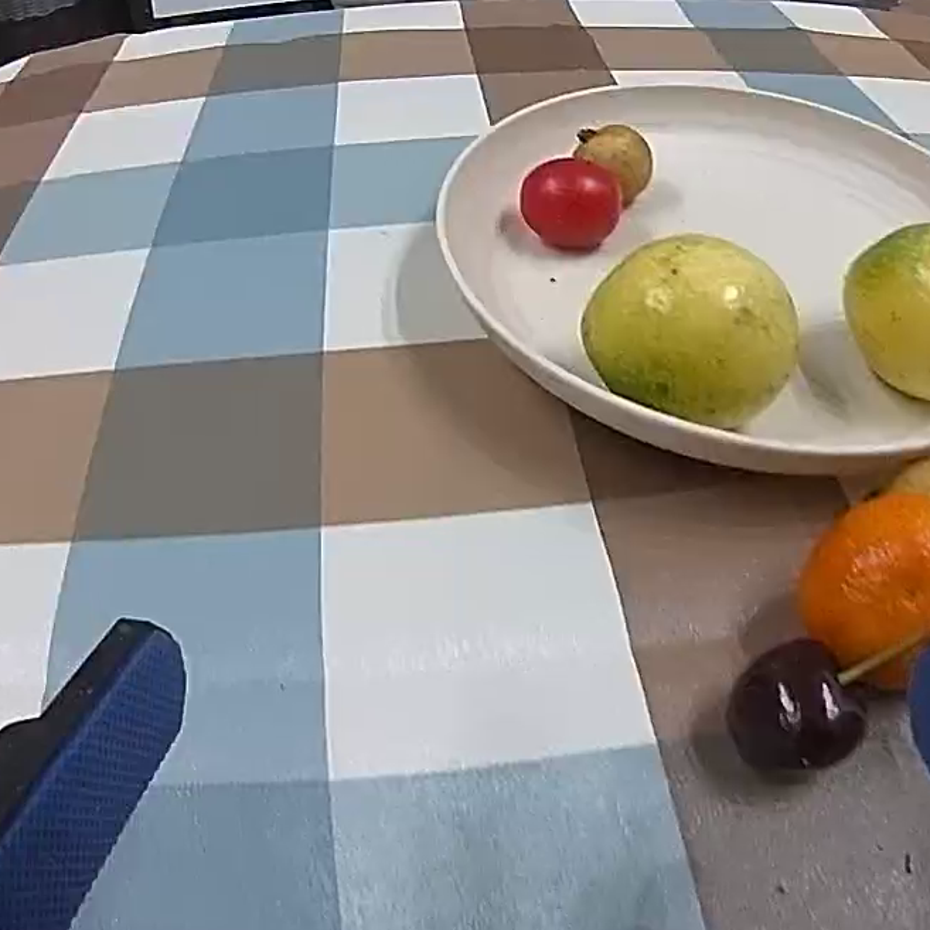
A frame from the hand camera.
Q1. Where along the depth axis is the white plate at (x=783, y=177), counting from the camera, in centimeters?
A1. 37.1 centimeters

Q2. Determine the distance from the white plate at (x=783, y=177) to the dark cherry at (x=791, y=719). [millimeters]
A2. 264 millimeters

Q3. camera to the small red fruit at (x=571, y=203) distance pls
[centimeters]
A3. 31.1 centimeters

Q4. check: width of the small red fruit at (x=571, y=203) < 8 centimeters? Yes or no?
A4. Yes

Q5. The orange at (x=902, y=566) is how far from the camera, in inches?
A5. 7.1 inches

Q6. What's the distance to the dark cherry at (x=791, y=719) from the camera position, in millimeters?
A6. 170 millimeters

